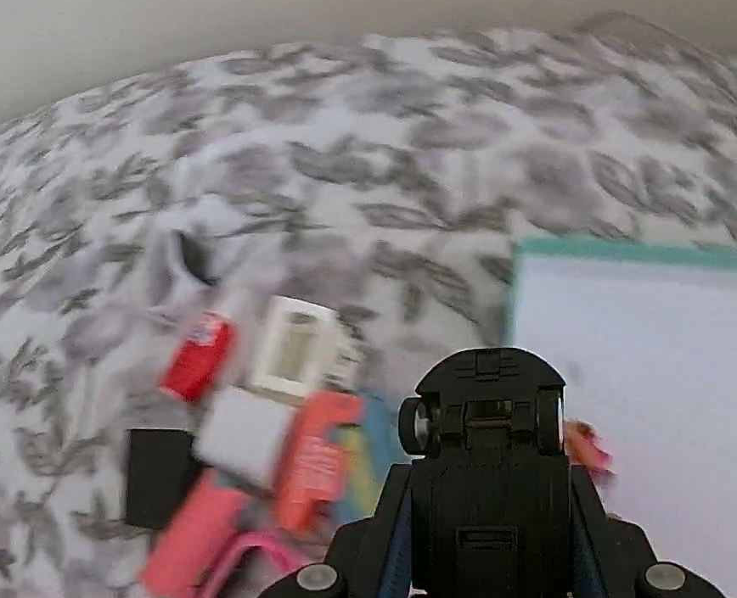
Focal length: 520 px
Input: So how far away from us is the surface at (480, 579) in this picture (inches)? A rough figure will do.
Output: 4in
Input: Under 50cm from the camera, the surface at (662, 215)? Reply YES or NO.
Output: YES
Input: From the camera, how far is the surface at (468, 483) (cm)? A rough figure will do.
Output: 10cm
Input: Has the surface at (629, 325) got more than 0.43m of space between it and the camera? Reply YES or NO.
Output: NO
